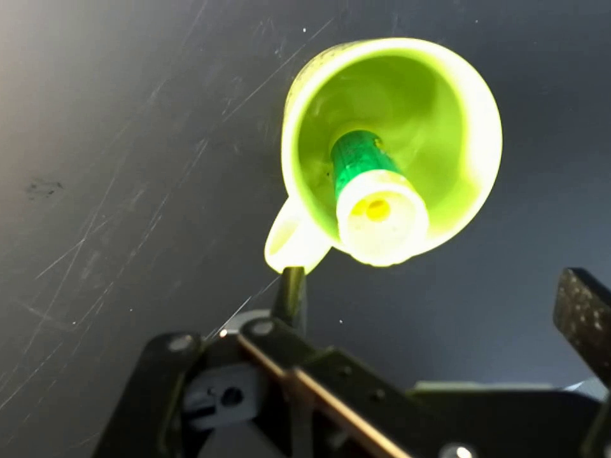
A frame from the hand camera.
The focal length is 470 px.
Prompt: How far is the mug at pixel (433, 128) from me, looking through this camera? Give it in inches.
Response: 9.5 inches

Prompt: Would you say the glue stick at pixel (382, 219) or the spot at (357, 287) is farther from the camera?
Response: the spot at (357, 287)

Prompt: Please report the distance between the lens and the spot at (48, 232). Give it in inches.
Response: 11.1 inches

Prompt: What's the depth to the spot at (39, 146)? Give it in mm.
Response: 264 millimetres

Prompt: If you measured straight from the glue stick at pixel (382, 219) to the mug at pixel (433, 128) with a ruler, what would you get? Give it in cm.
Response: 9.9 centimetres

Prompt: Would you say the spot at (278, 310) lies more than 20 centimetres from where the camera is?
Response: no

